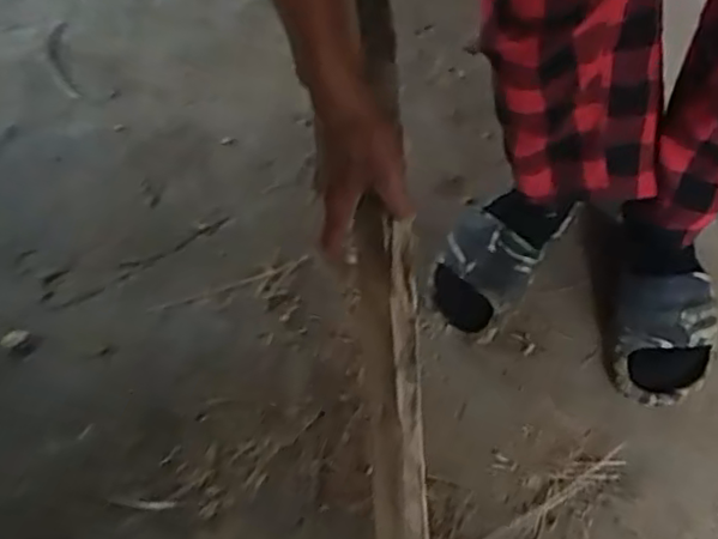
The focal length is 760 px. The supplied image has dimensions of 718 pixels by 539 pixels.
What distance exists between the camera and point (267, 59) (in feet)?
4.05

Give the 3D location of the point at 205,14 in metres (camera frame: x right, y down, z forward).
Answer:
(-0.268, -0.447, 1.326)

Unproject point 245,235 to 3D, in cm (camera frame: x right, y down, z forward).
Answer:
(-15.8, -4.8, 105.7)

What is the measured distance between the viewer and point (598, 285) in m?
0.99

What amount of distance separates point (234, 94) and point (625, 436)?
0.76m

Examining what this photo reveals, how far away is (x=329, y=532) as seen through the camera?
873mm

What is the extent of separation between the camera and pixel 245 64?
3.987ft

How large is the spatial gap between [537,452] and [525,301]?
0.20 metres

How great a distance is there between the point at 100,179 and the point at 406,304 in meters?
0.64

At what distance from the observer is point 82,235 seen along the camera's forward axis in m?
1.09

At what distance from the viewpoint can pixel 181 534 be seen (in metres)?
0.88

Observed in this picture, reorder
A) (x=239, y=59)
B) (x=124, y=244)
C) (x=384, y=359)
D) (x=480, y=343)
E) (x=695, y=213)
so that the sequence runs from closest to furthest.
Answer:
(x=384, y=359) → (x=695, y=213) → (x=480, y=343) → (x=124, y=244) → (x=239, y=59)

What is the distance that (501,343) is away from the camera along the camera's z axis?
3.139 feet

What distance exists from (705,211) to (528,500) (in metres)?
0.39

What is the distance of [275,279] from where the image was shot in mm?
1021

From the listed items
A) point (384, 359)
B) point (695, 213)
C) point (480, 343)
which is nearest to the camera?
point (384, 359)

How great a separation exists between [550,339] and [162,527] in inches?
20.53

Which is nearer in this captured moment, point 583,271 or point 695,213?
point 695,213

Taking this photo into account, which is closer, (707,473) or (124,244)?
(707,473)

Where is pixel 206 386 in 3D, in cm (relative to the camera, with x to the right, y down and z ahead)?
(-19.1, 14.7, 96.4)

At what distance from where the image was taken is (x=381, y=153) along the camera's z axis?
606 mm

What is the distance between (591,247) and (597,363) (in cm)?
16.7

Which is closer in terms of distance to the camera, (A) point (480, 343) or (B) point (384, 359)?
(B) point (384, 359)
